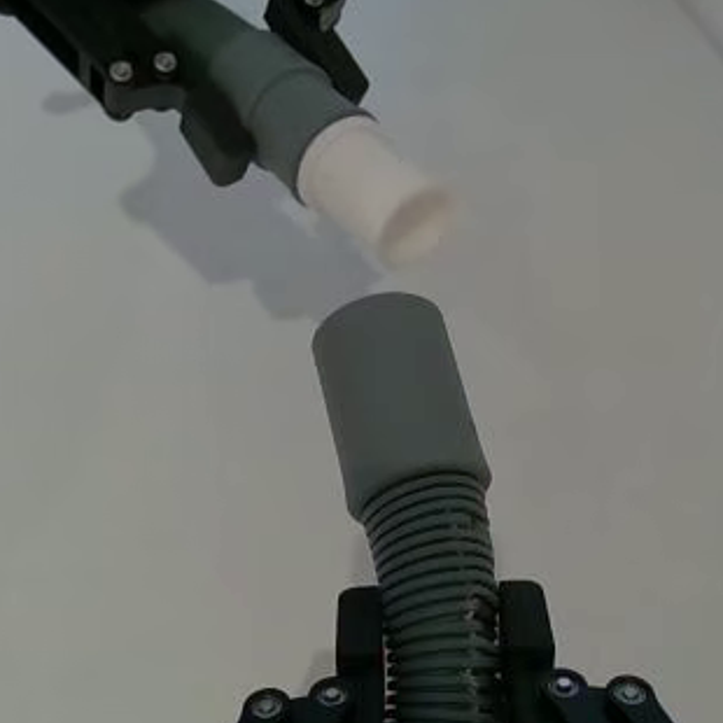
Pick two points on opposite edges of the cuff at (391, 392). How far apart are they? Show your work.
Real size: about 3.5 cm
Endpoints: (365, 300), (415, 477)
Size in the image = sqrt((415 - 365)^2 + (477 - 300)^2) = 184 px
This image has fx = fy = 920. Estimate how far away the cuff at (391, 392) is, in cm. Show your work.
Depth = focal length * real size / size in the image = 920 * 3.5 / 184 = 17.5 cm
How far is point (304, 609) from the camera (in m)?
0.284
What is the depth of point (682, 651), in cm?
31.2
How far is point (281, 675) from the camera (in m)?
0.271
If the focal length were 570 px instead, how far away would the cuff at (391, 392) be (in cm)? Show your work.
Depth = focal length * real size / size in the image = 570 * 3.5 / 184 = 10.8 cm
